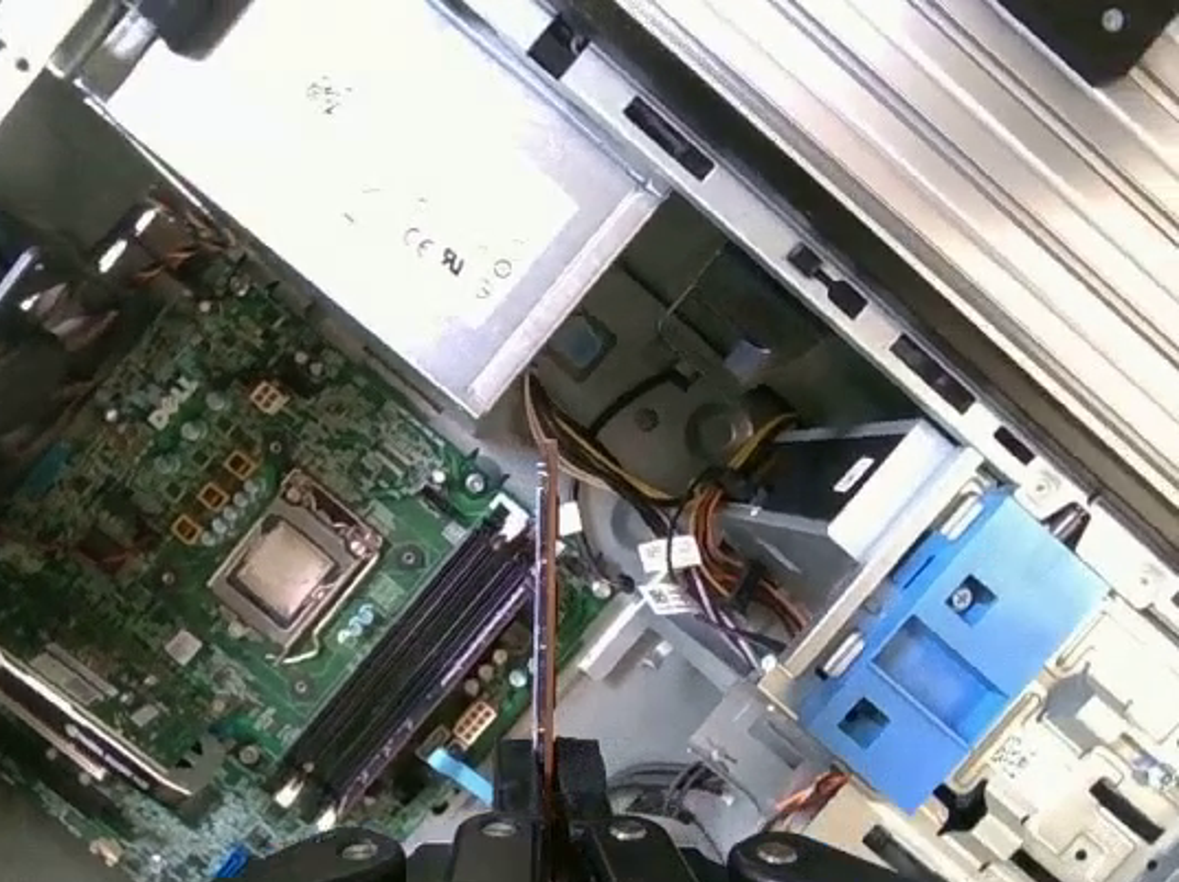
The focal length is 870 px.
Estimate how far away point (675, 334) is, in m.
0.39
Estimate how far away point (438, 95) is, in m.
0.23
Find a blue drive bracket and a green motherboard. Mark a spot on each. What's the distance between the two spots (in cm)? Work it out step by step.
Blue drive bracket: pixel (975, 613), depth ~ 23.3 cm
Green motherboard: pixel (152, 569), depth ~ 38.2 cm
Offset across the image ~ 27.8 cm
Depth offset = 38.2 - 23.3 = 14.9 cm
Distance = sqrt(offset across the image**2 + depth offset**2) = sqrt(27.8**2 + 14.9**2) = 31.5 cm
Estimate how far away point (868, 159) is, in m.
0.38
